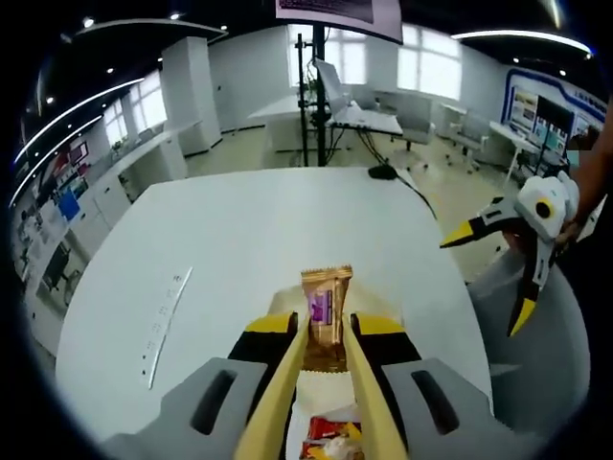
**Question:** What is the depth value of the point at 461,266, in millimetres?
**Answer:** About 1234 mm

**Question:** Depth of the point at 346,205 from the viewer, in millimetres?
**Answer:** About 520 mm

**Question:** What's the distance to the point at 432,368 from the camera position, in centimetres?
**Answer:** About 5.2 cm

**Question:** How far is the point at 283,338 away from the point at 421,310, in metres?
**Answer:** About 0.302 m

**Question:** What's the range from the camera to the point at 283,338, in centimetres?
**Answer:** About 7.8 cm

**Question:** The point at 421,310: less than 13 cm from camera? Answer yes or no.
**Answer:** No

